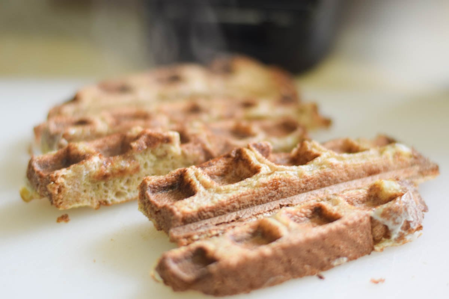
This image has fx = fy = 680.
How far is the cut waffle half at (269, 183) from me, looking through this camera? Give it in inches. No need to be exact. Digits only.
10
